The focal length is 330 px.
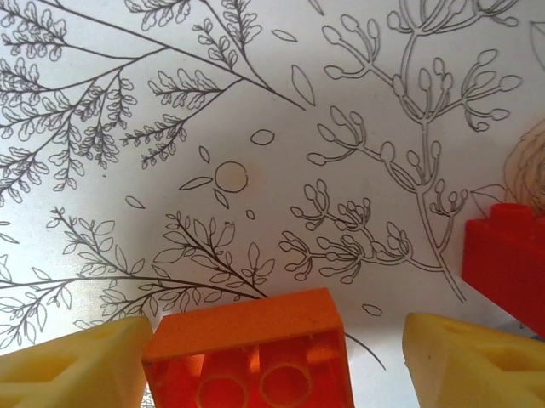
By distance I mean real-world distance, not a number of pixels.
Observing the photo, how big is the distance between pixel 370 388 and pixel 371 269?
4.2 cm

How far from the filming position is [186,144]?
8.9 cm

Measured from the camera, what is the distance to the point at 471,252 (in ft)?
0.316

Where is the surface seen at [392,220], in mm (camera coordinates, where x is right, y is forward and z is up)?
(34, 96, -5)

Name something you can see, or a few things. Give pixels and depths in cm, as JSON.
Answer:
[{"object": "orange lego", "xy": [249, 353], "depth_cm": 8.4}, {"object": "red lego", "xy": [507, 263], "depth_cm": 8.6}]

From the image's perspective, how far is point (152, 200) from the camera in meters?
0.092

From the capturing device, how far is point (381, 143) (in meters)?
0.091

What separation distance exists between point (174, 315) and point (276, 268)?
3.3 cm

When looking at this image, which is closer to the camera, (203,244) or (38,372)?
(38,372)

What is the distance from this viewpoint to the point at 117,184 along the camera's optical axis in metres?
0.091

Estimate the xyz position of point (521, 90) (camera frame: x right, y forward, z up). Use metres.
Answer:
(0.067, 0.090, 0.031)

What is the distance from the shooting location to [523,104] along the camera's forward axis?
9.1cm

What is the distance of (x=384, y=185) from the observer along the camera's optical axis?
0.094m

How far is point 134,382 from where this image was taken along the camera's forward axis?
0.269 ft

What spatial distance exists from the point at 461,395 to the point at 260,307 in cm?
5.1

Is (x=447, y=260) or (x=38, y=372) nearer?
(x=38, y=372)

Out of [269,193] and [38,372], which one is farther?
[269,193]
